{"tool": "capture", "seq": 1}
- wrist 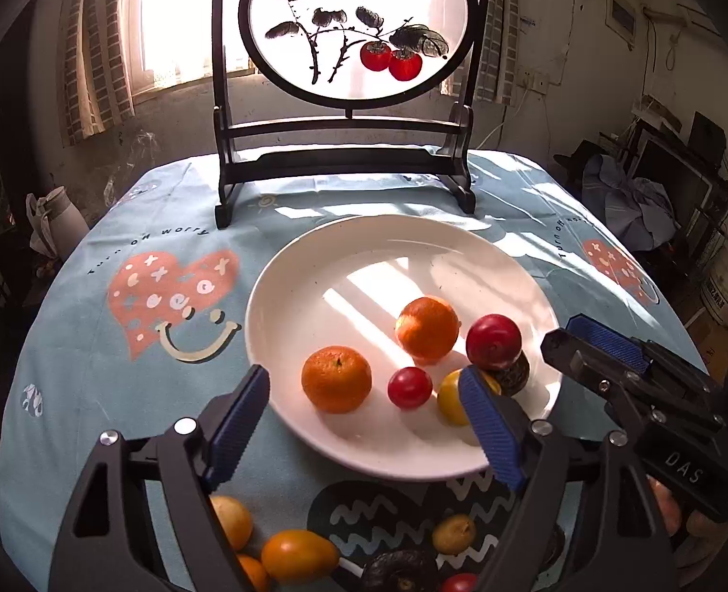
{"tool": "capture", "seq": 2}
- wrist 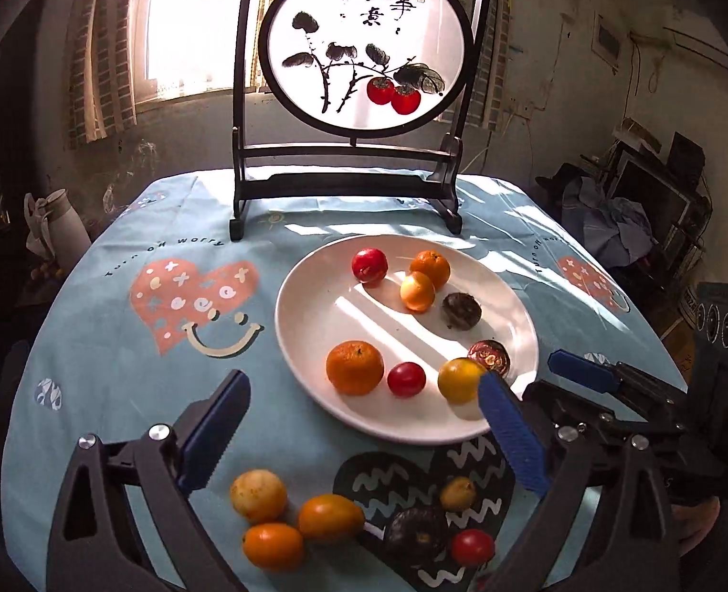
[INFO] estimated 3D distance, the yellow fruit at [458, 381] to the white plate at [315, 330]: 0.137 metres.
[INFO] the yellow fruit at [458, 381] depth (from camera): 0.210 metres.
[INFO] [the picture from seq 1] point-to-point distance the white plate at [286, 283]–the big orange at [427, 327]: 0.127 metres.
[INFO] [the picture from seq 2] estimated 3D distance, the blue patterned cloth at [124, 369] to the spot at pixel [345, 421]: 0.209 metres.
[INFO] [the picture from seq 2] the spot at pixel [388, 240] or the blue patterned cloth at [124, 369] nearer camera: The blue patterned cloth at [124, 369].
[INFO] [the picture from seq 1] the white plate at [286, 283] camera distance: 0.247 metres.
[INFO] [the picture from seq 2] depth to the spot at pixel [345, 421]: 0.182 metres.
